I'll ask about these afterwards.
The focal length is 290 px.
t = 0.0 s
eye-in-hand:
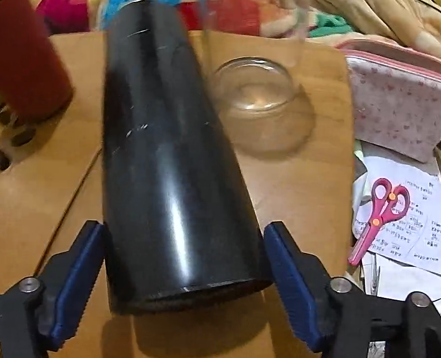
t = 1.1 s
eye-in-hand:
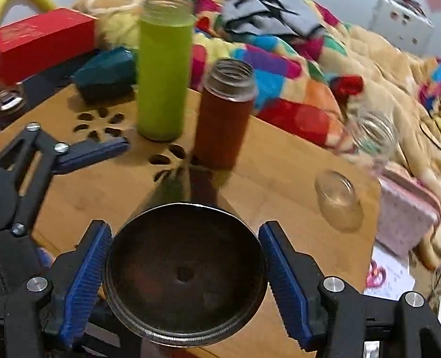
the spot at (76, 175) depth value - 12.6 inches
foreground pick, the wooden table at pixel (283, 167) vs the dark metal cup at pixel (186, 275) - the dark metal cup
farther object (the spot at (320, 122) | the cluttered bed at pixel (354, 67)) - the cluttered bed at pixel (354, 67)
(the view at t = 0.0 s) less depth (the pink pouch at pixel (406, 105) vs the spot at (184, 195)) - the spot at (184, 195)
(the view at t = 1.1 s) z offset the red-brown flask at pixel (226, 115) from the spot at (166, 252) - 6.7 inches
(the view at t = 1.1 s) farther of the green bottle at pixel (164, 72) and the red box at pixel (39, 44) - the red box
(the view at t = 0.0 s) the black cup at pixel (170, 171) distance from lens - 4.1 inches
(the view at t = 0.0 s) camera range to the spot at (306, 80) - 8.2 inches
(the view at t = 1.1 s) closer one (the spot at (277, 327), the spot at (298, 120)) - the spot at (277, 327)
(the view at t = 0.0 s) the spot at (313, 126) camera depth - 7.3 inches
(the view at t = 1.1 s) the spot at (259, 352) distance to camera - 9.4 inches
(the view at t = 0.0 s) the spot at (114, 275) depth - 3.8 inches
